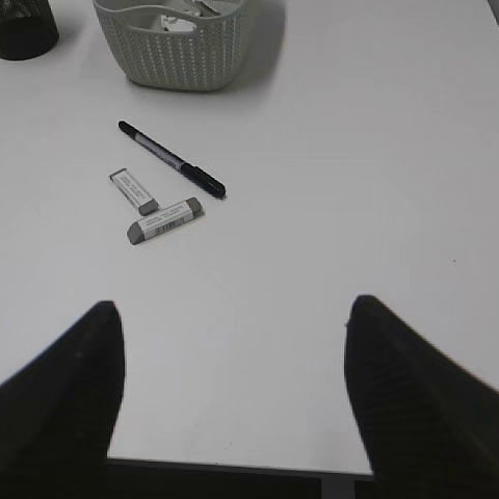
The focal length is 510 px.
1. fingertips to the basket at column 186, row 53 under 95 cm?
Yes
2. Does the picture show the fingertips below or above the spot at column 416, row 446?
Above
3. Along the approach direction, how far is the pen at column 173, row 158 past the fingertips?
35.0 cm
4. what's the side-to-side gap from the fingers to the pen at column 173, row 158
Left by 5.2 cm
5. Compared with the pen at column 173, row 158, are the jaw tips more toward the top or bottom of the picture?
Bottom
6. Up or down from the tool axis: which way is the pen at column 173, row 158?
Down
